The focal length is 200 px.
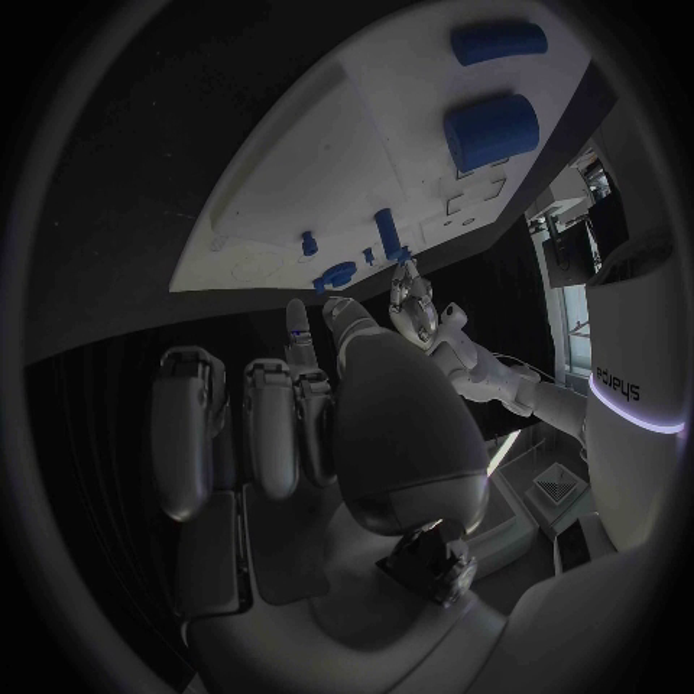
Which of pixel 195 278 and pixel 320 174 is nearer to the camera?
pixel 320 174

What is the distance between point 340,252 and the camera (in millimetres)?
257

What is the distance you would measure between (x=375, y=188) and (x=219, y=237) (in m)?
0.127

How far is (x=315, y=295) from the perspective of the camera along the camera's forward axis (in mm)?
448

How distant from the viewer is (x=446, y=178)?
14.6 centimetres

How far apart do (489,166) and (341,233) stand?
0.500 ft

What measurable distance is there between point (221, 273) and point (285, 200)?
120 millimetres

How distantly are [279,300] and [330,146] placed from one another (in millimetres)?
309

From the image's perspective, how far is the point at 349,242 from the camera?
0.766 feet

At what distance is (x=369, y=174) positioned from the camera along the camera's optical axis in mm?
111

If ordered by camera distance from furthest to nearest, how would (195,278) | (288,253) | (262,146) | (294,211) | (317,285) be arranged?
(317,285) → (288,253) → (195,278) → (294,211) → (262,146)

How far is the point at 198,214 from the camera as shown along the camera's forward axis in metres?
0.106

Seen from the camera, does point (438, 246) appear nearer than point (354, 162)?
No

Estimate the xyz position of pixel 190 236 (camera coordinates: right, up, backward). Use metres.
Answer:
(-0.119, 0.069, -0.116)

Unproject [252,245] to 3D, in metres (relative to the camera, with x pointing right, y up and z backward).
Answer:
(-0.084, 0.076, -0.162)

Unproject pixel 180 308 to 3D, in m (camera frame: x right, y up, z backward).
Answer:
(-0.218, 0.040, -0.208)

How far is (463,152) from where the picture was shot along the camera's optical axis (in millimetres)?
81

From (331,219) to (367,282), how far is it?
0.375m

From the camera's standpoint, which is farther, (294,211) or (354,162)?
(294,211)

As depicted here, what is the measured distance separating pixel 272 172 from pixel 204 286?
0.527 feet

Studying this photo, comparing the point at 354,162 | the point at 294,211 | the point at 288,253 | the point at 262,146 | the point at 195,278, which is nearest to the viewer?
the point at 262,146

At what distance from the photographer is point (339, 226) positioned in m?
0.163

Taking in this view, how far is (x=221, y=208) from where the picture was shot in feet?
0.308
